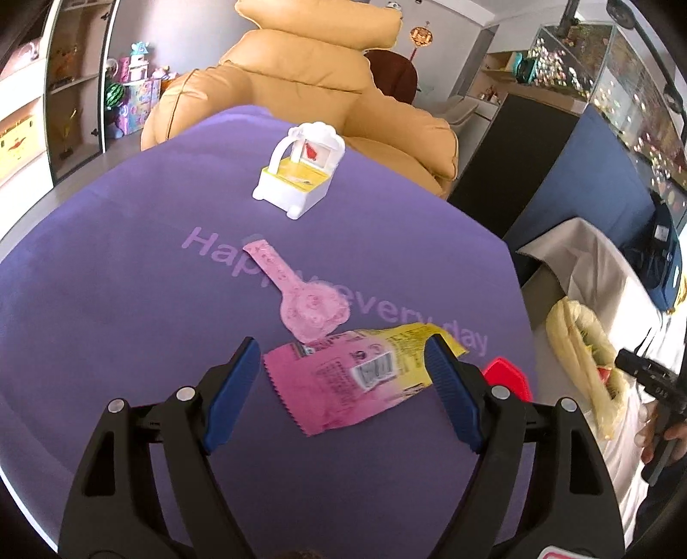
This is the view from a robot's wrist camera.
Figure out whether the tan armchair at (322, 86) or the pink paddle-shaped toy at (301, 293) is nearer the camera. That's the pink paddle-shaped toy.
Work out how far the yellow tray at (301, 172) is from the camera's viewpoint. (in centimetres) Close to 25.4 centimetres.
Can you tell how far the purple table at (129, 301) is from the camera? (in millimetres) The depth is 133 millimetres.
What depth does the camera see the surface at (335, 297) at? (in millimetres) Its depth is about 202 millimetres.
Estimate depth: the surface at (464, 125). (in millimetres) It's 2231 millimetres away.
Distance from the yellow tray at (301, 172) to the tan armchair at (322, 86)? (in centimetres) Straight line: 73.1 centimetres.
